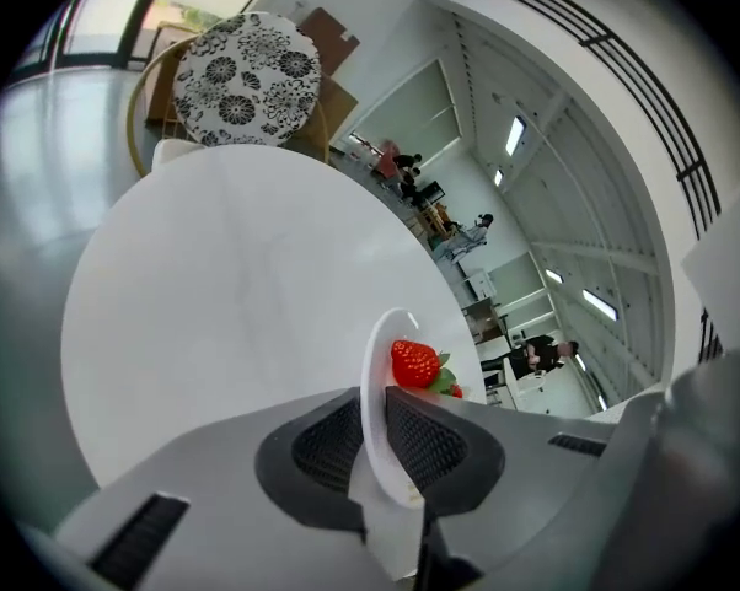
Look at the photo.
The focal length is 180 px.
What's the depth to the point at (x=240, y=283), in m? 0.099
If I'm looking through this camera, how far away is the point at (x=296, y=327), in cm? 11.5
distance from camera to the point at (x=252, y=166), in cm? 14.2
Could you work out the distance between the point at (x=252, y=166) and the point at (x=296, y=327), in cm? 16.2
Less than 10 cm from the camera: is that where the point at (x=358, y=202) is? No.
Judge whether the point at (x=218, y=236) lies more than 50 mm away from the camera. Yes.
